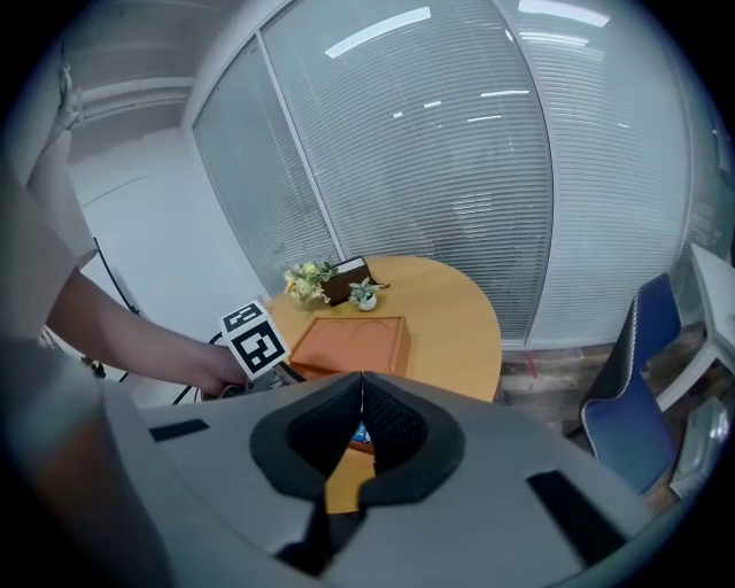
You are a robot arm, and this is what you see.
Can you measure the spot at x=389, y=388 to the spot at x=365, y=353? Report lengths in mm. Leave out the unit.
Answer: 253
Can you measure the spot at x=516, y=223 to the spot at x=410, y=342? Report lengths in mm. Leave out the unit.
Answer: 726
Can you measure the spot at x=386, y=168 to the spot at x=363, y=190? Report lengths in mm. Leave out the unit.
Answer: 154
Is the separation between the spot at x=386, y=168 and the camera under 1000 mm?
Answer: yes
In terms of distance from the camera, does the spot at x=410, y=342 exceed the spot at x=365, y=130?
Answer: no
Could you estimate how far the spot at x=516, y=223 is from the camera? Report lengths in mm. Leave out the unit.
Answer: 599
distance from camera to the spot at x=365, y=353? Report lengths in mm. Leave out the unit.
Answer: 323
